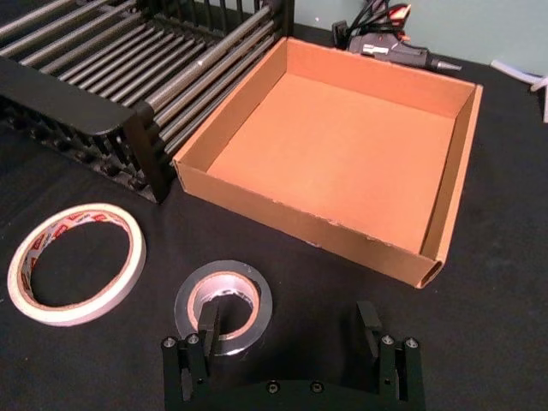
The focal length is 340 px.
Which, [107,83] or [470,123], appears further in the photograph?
[107,83]

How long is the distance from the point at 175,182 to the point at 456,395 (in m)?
0.251

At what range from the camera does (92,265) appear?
9.72 inches

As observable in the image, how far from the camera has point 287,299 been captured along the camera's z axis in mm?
229

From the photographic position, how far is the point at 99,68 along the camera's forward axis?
382 mm

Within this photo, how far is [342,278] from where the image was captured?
238 mm

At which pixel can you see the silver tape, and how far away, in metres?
[224,305], 0.228 metres

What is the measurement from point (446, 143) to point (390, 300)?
0.571 ft

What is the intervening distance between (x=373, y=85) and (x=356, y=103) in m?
0.025

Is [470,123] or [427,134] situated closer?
[470,123]

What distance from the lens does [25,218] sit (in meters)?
0.273

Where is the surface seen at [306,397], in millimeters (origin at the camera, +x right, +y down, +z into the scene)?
(10, 65, 115)

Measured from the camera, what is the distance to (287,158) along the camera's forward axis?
0.306 m

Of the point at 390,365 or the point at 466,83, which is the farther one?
the point at 466,83

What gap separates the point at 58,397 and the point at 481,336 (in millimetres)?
260

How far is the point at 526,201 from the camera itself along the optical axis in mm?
276

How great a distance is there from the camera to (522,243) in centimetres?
25.2

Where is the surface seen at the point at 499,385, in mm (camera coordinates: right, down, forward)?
(131, 103, 196)
